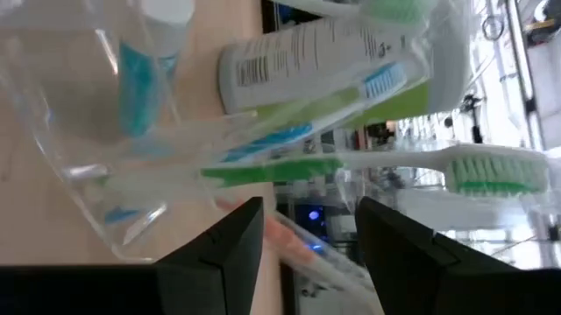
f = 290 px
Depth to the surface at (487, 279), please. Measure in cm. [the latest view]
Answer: 4.7
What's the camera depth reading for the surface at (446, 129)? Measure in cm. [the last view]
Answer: 301.8
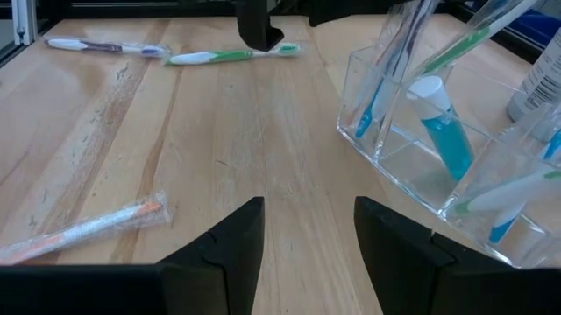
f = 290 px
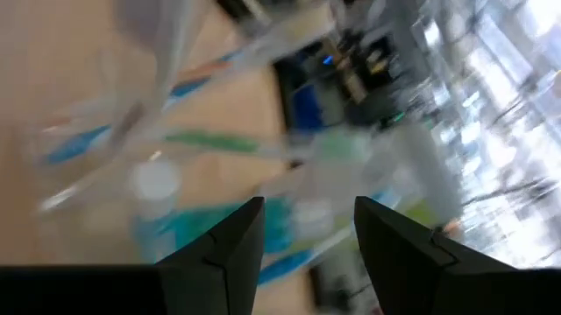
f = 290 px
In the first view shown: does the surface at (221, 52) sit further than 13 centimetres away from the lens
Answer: yes
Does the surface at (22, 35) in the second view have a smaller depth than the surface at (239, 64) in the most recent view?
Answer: no
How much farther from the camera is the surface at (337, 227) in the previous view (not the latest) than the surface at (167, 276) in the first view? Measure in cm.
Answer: 16.5
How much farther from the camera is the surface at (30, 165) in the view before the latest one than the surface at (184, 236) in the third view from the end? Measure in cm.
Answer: 3.3
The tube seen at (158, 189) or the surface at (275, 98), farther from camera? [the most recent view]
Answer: surface at (275, 98)
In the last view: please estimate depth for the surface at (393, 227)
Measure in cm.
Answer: 7.8
